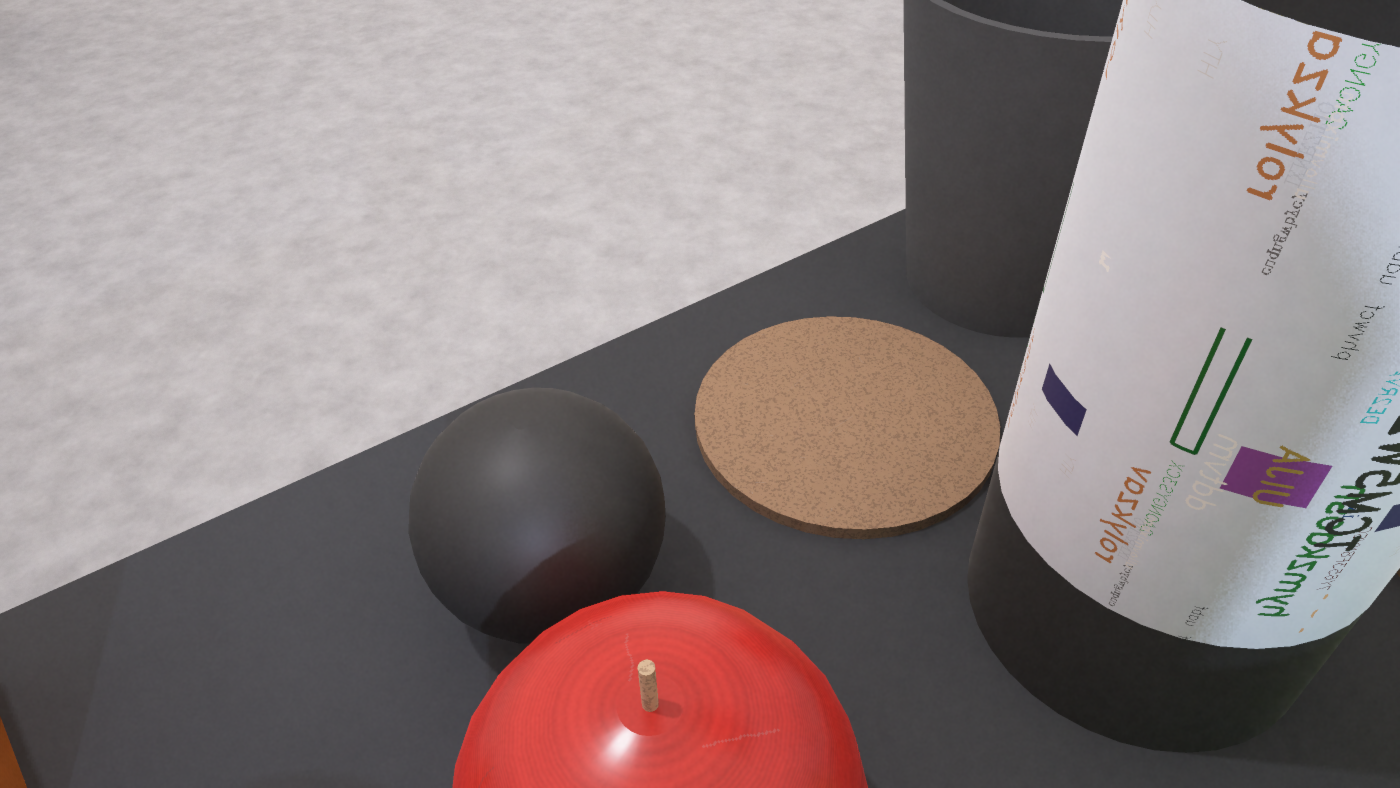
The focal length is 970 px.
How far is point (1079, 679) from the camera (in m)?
0.201
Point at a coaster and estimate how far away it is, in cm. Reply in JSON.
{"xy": [847, 427], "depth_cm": 27.1}
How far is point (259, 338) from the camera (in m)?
1.689
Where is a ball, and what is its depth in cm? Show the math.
Location: (535, 511)
Endpoints: (417, 564), (649, 454)
Size in pixels = √((649 − 417)² + (564 − 454)²) = 257 px
Real size ≈ 5.3 cm
Depth = focal length × real size / size in pixels = 970 × 5.3 / 257 = 20.0 cm
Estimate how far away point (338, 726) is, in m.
0.213
